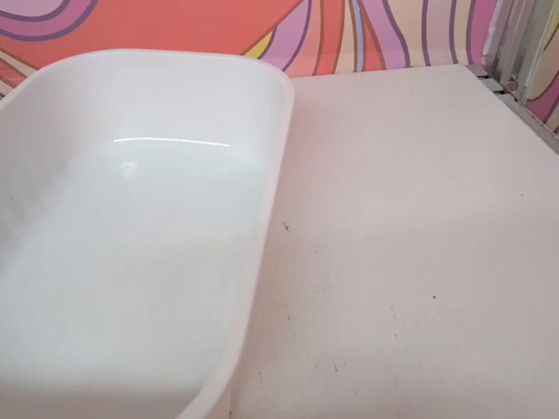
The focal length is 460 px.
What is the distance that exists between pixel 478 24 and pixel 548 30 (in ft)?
0.20

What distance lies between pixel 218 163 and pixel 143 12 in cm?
17.9

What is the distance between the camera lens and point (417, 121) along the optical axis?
0.36 meters

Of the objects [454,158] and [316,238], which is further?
[454,158]

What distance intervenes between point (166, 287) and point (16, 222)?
0.10 metres

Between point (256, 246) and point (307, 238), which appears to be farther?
point (307, 238)

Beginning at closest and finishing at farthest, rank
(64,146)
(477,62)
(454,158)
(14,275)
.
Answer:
(14,275) → (64,146) → (454,158) → (477,62)

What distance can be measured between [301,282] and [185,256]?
0.213 feet

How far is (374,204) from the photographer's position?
0.29 metres

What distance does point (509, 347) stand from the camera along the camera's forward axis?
224mm

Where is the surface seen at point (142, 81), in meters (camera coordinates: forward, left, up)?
(0.307, 0.094, 0.082)

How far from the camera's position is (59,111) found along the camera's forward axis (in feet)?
0.95

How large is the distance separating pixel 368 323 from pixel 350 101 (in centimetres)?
21.2

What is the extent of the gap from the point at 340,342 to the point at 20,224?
0.19m

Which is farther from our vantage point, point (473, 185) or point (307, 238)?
point (473, 185)

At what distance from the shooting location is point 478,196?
0.30 m

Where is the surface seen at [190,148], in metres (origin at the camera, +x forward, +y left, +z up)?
(0.323, 0.064, 0.040)

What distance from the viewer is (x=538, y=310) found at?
0.782 feet

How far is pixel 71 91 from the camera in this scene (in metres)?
0.29

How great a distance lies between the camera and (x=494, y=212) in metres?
0.29

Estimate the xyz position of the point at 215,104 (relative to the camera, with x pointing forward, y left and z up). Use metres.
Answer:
(0.310, 0.044, 0.067)

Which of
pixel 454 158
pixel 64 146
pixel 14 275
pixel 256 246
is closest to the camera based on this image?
pixel 256 246

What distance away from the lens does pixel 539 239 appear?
0.899 feet
